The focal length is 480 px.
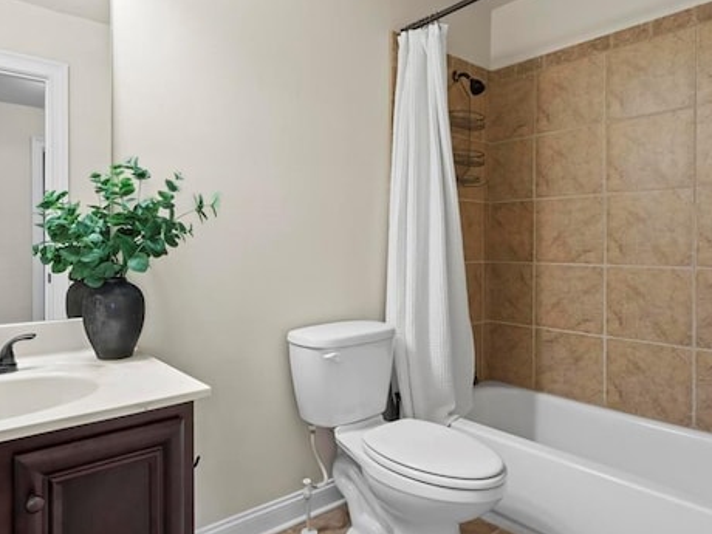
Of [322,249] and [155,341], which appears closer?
[155,341]

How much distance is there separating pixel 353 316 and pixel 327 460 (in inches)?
23.7

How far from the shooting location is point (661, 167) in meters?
2.20

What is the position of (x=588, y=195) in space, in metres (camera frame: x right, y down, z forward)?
(1.11, -0.35, 2.42)

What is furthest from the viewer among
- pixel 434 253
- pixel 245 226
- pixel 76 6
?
pixel 434 253

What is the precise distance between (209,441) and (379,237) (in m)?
1.13

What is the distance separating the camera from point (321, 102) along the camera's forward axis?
77.3 inches

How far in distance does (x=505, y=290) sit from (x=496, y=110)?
101cm

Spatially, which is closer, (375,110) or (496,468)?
(496,468)

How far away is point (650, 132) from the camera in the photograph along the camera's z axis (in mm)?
2227

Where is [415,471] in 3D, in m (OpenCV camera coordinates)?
(0.17, 0.59, 1.44)

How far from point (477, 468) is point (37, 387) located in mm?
1215

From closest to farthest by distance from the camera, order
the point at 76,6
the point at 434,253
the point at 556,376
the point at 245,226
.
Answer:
the point at 76,6, the point at 245,226, the point at 434,253, the point at 556,376

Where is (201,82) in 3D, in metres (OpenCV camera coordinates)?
(-0.55, -0.65, 1.61)

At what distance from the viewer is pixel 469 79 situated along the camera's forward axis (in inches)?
104

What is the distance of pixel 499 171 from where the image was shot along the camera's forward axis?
2755 millimetres

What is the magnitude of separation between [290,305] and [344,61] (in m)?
1.08

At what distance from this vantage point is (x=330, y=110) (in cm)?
200

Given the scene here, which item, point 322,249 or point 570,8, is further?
point 570,8

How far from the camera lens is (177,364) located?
1588mm

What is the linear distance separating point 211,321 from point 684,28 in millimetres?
2289

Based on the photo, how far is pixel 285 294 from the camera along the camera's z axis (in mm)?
1878

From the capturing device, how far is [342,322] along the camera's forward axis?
2.01 m
